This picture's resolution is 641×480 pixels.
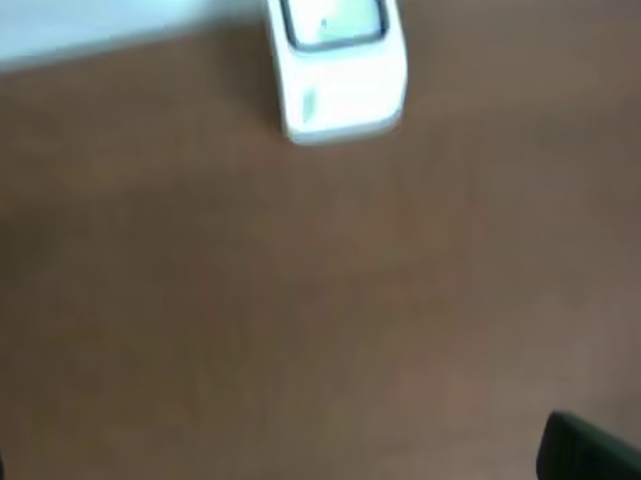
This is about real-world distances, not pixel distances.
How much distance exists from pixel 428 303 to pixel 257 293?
119 mm

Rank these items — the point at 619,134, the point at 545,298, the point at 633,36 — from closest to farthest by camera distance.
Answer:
1. the point at 545,298
2. the point at 619,134
3. the point at 633,36

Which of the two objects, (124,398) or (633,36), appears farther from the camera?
(633,36)

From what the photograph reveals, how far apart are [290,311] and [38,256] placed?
0.633ft

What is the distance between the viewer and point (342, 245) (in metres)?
0.402

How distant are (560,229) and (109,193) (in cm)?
33.9

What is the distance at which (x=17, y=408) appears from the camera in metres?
0.346

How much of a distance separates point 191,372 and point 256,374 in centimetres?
4.3

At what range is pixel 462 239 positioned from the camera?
40.8 cm

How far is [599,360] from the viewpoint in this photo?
0.373 meters

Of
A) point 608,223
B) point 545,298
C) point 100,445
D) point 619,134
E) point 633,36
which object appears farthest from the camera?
point 633,36

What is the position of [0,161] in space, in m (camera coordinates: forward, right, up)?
(0.425, -0.260, 0.064)

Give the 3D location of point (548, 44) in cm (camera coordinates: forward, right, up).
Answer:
(48.7, 19.2, 16.6)

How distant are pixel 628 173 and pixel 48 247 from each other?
17.36 inches

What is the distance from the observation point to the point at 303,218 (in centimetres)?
41.1

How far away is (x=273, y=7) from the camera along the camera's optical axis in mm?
395

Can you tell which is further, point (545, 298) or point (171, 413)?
point (545, 298)

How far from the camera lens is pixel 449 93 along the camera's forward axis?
0.462m

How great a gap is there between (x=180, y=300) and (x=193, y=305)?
11 millimetres

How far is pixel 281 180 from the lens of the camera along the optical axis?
1.392 ft

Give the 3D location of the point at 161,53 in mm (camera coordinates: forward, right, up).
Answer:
(474, -140, 164)

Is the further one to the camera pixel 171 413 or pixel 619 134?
pixel 619 134

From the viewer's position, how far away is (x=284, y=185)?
1.385 ft
